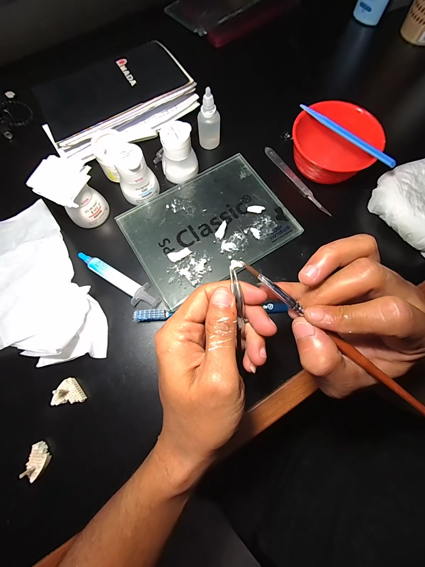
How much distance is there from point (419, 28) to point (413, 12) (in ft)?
0.09

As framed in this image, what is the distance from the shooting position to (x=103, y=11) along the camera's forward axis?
0.44 metres

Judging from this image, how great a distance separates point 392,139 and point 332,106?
335 millimetres

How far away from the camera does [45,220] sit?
12.63 inches

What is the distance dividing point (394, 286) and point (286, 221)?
19.1 cm

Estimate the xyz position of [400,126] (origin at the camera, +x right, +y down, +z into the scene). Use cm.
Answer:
(40.0, -33.2, 50.3)

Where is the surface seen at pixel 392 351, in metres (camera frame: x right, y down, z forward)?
(0.115, 0.043, 0.151)

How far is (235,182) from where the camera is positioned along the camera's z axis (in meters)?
0.34

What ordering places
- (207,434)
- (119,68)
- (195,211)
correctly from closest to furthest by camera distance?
1. (207,434)
2. (195,211)
3. (119,68)

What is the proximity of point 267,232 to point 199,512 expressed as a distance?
108.0cm

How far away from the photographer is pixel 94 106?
1.119ft

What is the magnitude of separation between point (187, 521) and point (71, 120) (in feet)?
3.93

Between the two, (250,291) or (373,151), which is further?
(373,151)

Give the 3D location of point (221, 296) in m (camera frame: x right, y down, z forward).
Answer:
(0.006, 0.009, 0.163)

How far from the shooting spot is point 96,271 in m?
0.29

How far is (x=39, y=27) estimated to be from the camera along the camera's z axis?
1.395ft

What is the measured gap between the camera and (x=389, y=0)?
405 mm

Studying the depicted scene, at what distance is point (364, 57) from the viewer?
477 millimetres

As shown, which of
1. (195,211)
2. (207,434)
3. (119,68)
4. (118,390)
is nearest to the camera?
(207,434)

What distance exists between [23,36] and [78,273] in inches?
19.03

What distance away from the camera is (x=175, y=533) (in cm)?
81.0

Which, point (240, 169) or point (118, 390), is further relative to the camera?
point (240, 169)

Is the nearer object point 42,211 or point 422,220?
point 422,220
